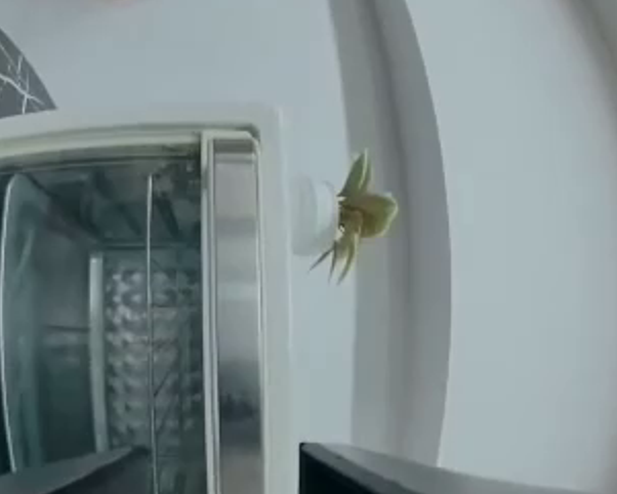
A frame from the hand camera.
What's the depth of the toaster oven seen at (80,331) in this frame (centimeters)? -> I'd estimate 27.9 centimeters.
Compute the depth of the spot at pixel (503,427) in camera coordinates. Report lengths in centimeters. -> 73.9 centimeters.
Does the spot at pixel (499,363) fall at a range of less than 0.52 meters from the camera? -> No
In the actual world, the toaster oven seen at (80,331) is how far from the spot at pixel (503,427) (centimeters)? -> It's about 101.9 centimeters.
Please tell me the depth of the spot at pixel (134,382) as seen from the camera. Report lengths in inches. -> I'd say 13.3 inches.
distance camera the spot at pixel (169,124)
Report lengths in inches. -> Estimated at 6.6 inches.
